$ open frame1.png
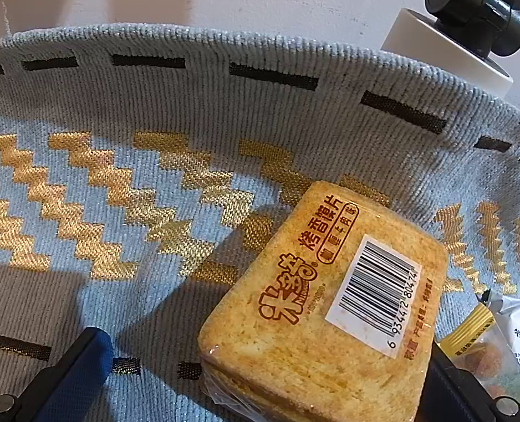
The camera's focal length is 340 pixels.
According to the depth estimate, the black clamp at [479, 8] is 3 inches from the camera.
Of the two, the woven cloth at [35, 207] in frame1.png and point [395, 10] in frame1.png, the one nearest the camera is the woven cloth at [35, 207] in frame1.png.
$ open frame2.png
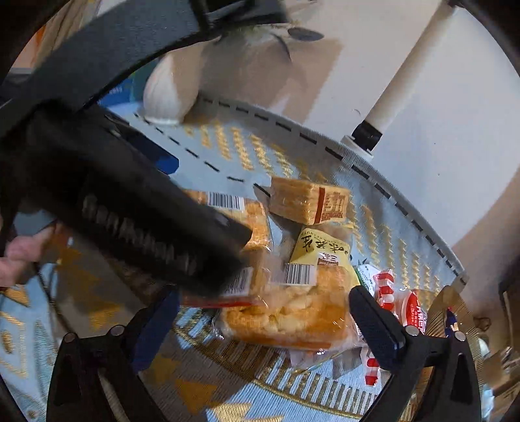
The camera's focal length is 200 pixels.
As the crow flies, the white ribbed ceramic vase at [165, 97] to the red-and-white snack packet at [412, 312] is 15 inches.
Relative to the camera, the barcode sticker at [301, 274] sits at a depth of 5 inches.
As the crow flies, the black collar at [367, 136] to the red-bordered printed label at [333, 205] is 4 inches.
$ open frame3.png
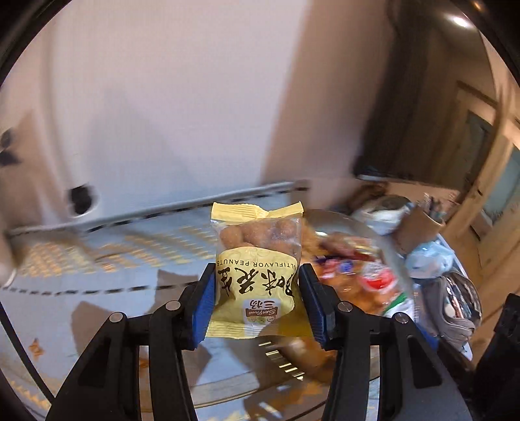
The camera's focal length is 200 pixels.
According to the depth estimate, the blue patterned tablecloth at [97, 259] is 8 inches from the camera.
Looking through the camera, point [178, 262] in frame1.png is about 5 inches away.
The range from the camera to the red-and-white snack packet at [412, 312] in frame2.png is 5 inches.
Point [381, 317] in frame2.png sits 3 inches from the camera.
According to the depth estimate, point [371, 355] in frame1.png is 3 inches from the camera.
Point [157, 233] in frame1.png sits 5 inches from the camera.
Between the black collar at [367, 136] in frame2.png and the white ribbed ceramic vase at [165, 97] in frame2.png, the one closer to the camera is the black collar.
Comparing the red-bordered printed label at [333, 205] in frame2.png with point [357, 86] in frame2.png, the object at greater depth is point [357, 86] in frame2.png.
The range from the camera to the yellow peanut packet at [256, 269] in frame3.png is 3 inches.
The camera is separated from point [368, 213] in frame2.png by 9 inches.
